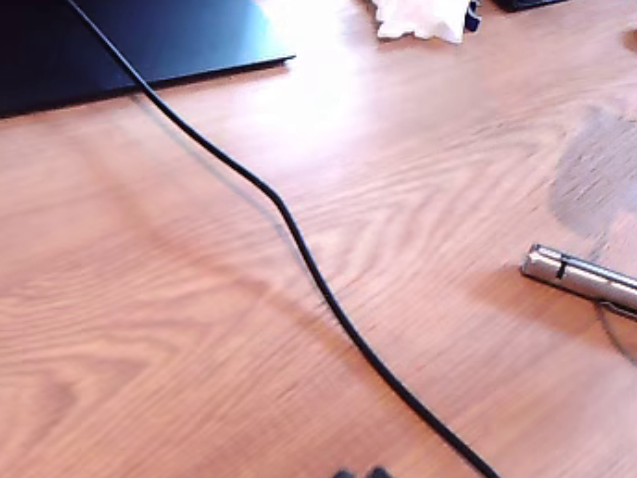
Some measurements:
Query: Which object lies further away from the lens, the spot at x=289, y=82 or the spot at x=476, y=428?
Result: The spot at x=289, y=82
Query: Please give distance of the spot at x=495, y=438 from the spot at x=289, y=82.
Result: 256mm
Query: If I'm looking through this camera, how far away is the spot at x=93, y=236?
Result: 398mm
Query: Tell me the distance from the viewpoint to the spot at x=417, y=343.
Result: 390mm
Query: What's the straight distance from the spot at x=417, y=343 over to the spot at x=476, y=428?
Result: 50mm
